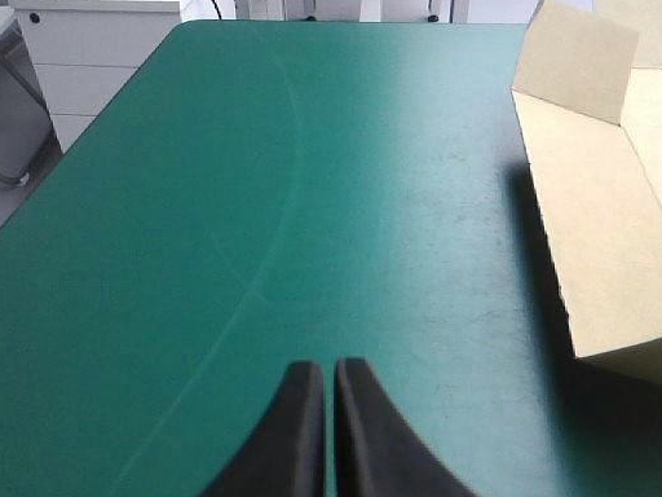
* **pixel (489, 387) camera distance:** 0.322 metres.
* **closest between pixel (7, 128) and pixel (71, 45):** Pixel (71, 45).
* **pixel (613, 83) observed depth:** 0.500 metres.
* **viewer distance to pixel (647, 346):** 0.282 metres.
* **distance from pixel (489, 387) to pixel (7, 128):** 2.321 metres.
